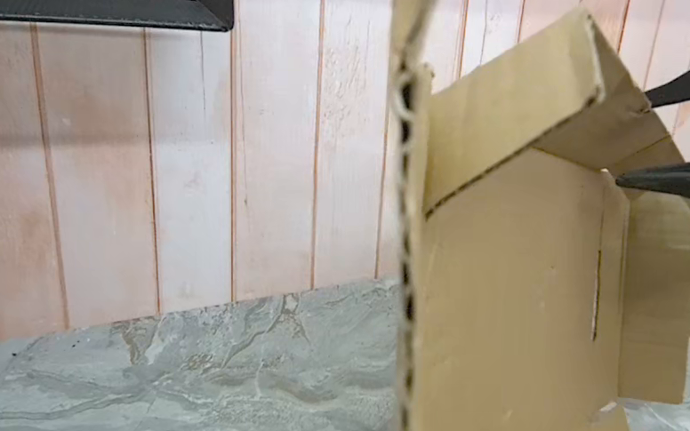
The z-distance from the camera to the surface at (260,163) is 0.54 m.
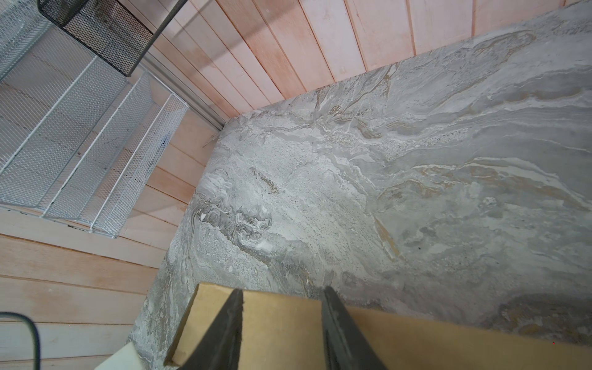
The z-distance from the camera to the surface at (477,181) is 0.21 m.
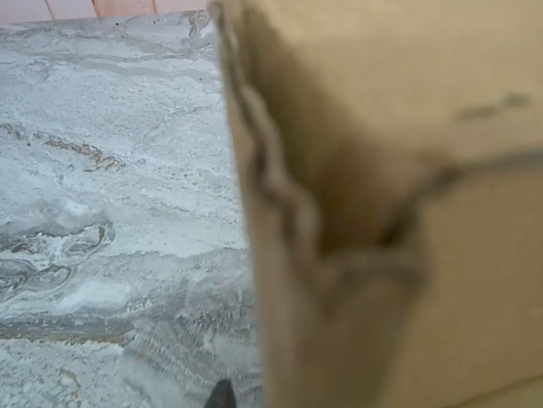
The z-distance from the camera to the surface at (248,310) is 0.19 m.
